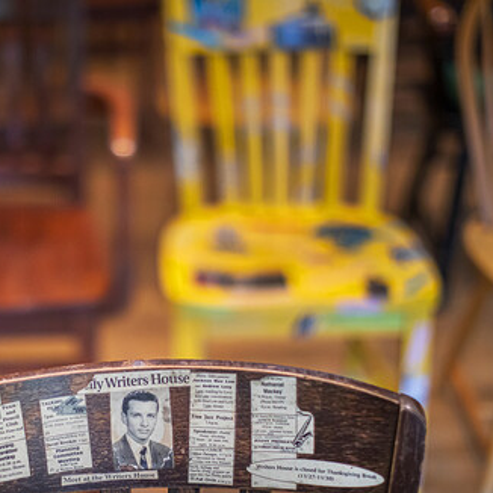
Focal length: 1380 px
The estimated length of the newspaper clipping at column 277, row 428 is 0.10 m.
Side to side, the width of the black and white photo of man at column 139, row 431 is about 0.05 m.
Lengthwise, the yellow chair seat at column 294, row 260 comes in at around 0.39 m.
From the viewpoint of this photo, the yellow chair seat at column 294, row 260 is 1.98 m away.
